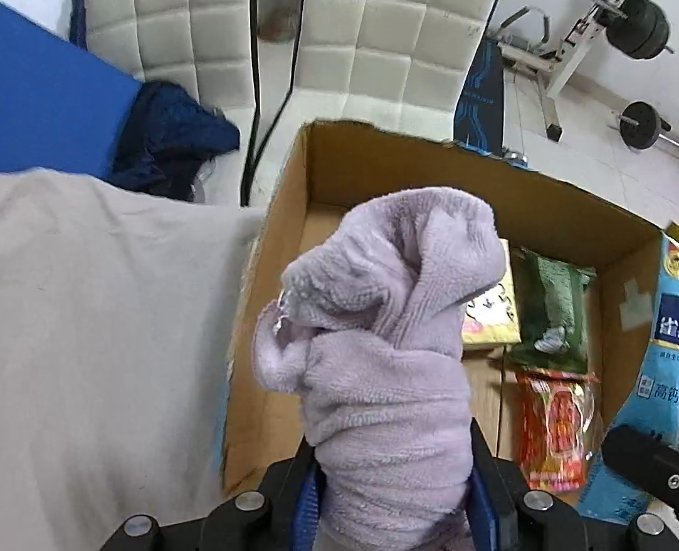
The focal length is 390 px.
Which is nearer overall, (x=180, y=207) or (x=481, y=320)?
(x=481, y=320)

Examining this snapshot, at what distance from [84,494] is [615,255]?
55.3 centimetres

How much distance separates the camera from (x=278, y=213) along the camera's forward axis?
0.814 feet

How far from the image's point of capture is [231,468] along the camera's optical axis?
0.592 ft

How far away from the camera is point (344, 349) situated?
0.085 m

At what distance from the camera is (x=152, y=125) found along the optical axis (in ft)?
2.212

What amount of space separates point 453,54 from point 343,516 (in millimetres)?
871

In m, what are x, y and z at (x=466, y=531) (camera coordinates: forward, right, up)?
(0.080, 0.032, -0.066)

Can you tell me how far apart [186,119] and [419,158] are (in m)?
0.616

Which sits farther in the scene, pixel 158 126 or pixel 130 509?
pixel 158 126

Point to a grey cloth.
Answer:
(49, 339)

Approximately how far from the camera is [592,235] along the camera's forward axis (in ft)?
0.996

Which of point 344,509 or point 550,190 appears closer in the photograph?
point 344,509

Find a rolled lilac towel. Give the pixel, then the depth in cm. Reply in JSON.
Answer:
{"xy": [387, 352], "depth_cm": 8.1}

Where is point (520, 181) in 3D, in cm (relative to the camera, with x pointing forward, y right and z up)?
(27.3, 13.9, 7.8)

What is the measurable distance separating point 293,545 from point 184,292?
11.42 inches

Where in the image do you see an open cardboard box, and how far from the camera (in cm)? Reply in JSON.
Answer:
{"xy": [587, 201], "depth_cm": 26.8}

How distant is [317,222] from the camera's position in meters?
0.345

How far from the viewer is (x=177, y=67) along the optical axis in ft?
2.327

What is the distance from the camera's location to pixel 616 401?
274mm
